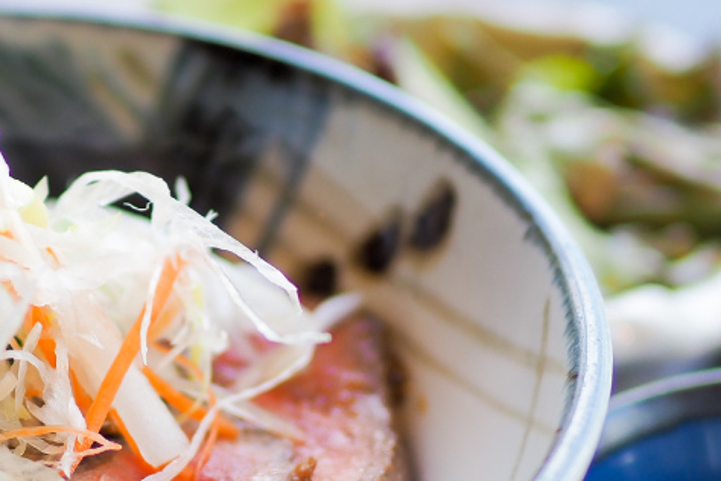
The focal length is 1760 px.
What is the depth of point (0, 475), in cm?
18.4
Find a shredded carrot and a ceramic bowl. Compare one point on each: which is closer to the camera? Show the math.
Shredded carrot: pixel (130, 349), depth ~ 19.5 cm
Ceramic bowl: pixel (648, 306), depth ~ 27.9 cm
Compare the depths: 19.5 < 27.9
Closer to the camera: shredded carrot
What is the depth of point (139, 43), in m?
0.245
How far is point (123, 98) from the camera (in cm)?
24.8
